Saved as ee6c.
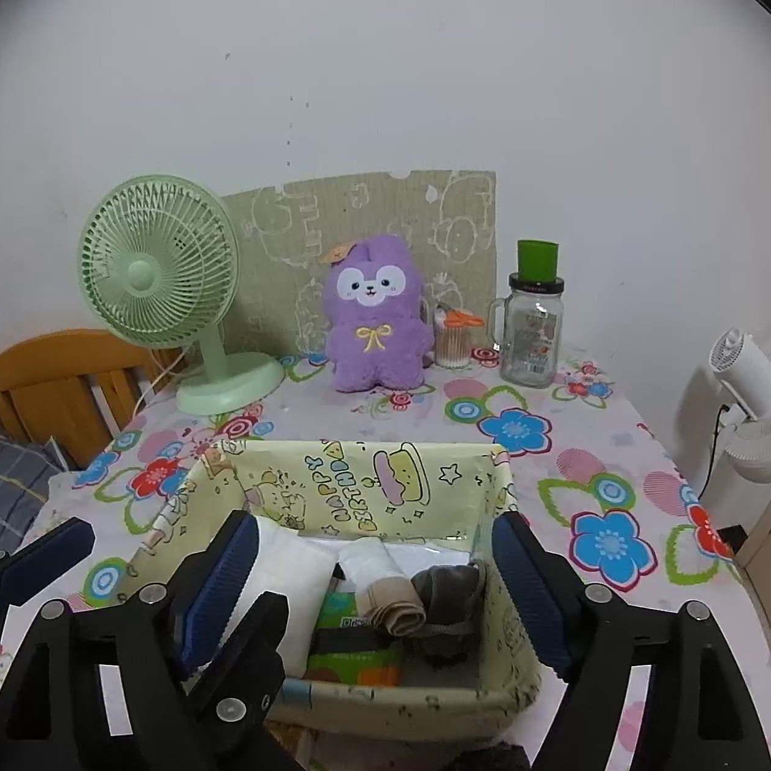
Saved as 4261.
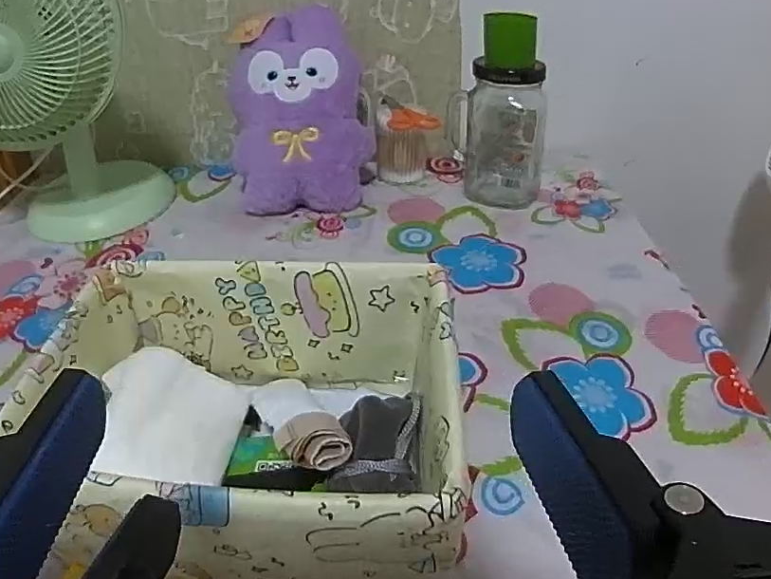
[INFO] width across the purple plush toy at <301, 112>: 4.9 inches
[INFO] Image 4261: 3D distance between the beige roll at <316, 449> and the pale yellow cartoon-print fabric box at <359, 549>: 2.4 inches
